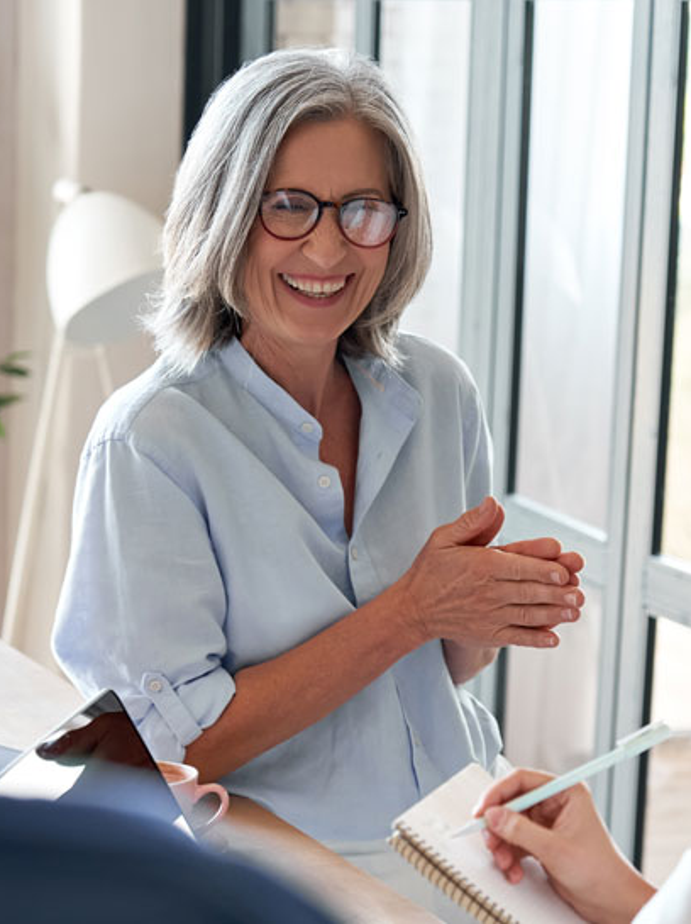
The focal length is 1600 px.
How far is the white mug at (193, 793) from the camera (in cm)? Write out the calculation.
Opposite edges: (170, 761), (206, 830)
Real size ≈ 6.9 cm
Size in pixels = √((206 - 170)² + (830 - 761)²) = 78 px
Distance from the camera = focal length · real size / size in pixels = 1600 · 6.9 / 78 = 141.5 cm
